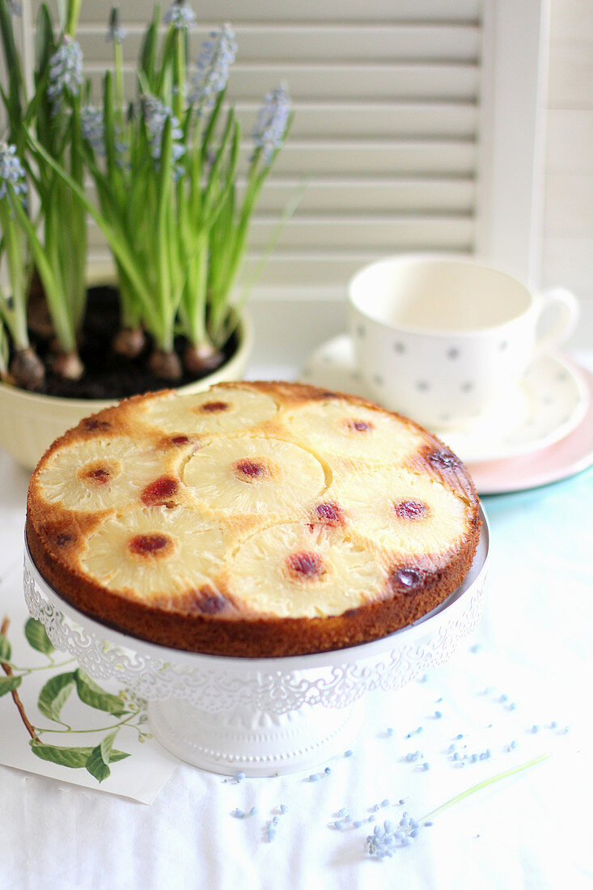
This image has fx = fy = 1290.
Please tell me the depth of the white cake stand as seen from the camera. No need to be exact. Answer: It's about 23 inches away.
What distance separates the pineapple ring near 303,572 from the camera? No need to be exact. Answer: Around 24 inches.
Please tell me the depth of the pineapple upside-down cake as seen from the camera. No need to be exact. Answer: It's 25 inches away.
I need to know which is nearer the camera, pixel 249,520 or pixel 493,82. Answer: Pixel 249,520 is closer.
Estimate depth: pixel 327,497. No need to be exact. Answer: Close to 26 inches.
